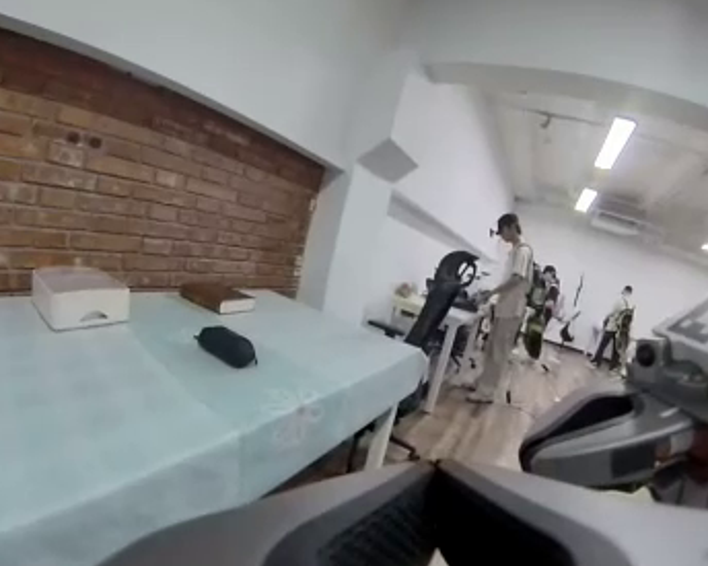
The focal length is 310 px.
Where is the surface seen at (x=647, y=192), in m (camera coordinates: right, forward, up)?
(4.366, 3.381, 1.536)

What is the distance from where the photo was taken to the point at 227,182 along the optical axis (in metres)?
1.244

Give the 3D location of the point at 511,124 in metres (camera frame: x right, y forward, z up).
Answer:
(1.882, 3.377, 2.055)

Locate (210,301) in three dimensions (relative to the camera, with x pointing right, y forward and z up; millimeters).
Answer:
(-460, 991, -54)

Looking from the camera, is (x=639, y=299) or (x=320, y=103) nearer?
(x=320, y=103)

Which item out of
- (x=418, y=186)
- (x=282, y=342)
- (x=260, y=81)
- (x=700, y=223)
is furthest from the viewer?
(x=700, y=223)

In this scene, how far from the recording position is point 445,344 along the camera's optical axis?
2.039 metres

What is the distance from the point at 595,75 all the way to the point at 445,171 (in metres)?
1.648

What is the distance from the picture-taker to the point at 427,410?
2109mm

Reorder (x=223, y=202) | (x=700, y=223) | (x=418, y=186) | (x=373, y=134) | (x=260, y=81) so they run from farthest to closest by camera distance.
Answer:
(x=700, y=223) > (x=418, y=186) > (x=373, y=134) > (x=223, y=202) > (x=260, y=81)

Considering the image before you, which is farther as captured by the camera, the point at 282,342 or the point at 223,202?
the point at 223,202

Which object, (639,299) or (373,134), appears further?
(639,299)

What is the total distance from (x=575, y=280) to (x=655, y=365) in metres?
5.726

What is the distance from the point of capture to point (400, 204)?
239.1cm

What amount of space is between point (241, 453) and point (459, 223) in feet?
10.768

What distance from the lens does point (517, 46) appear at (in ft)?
3.960

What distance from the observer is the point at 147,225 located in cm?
102.9

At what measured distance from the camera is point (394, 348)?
102.0cm

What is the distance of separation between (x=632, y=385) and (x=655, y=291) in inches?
239.91

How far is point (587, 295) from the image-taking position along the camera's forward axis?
4444 millimetres

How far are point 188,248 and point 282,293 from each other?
0.579 meters

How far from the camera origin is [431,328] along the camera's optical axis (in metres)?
1.281

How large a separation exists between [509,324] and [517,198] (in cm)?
383.8
